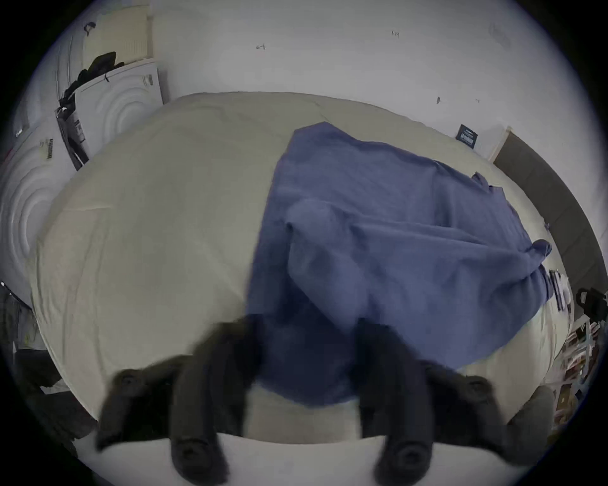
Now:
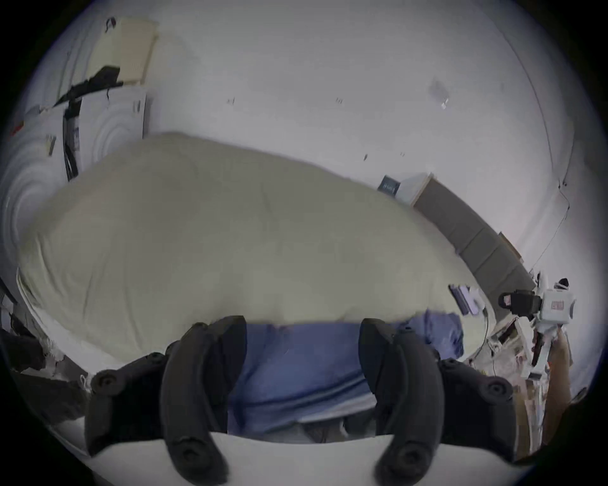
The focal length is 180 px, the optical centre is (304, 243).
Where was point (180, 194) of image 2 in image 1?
[195, 143]
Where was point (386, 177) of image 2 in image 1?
[463, 127]
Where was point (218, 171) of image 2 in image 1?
[255, 112]
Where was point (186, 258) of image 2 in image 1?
[187, 259]
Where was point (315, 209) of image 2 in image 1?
[412, 153]
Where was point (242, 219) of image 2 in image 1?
[306, 163]
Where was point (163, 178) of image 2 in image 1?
[174, 133]
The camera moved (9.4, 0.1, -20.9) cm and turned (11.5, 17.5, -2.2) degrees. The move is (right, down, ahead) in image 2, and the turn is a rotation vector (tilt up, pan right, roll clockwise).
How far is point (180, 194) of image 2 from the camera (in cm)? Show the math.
Match in image 1: (195, 143)
Lens distortion: too large to triangulate
Depth by eye ≈ 41.6 cm
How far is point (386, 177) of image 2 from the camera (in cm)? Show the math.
Match in image 1: (463, 127)
Lens distortion: too large to triangulate
Depth by eye ≈ 125.2 cm
